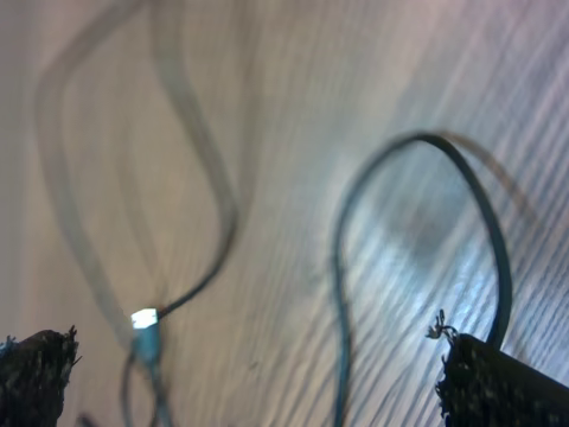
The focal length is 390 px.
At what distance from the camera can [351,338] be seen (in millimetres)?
218

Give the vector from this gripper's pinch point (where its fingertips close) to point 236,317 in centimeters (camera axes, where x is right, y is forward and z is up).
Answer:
(-2.7, 16.8, -3.7)

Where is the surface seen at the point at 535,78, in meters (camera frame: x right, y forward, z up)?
(0.101, 0.160, 0.054)

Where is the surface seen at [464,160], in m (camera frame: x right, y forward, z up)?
(0.080, 0.177, 0.024)

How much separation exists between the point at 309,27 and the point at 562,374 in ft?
0.662

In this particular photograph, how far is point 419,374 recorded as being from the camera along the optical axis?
0.199 metres

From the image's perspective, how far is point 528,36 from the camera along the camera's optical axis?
0.523 ft

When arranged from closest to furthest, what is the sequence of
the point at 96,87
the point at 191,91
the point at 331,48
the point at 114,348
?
the point at 331,48, the point at 191,91, the point at 96,87, the point at 114,348

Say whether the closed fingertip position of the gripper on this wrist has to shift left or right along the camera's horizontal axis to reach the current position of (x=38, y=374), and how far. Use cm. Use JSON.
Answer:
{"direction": "left", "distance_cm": 4.7}

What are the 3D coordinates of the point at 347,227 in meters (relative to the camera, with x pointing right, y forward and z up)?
(0.034, 0.212, -0.007)

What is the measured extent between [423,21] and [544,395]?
6.46 inches

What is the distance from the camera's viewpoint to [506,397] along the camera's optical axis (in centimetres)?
7.6

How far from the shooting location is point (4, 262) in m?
0.447

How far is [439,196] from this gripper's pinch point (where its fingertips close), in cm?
12.6

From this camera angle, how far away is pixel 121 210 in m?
0.321

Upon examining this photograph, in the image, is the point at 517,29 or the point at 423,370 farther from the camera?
the point at 423,370

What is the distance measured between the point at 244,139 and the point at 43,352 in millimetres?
181

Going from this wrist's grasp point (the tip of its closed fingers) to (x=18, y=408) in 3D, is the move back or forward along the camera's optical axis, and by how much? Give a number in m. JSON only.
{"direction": "back", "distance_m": 0.022}

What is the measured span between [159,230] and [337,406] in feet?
0.581

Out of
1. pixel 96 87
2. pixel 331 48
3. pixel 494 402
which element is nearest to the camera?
pixel 494 402

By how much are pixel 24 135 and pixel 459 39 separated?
1.412 feet

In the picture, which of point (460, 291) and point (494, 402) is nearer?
point (494, 402)

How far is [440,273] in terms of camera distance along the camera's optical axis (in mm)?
188

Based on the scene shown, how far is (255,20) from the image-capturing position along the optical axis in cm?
22.8

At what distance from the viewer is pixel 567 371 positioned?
0.544 feet

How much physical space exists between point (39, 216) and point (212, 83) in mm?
281

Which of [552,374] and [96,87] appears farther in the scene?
[96,87]
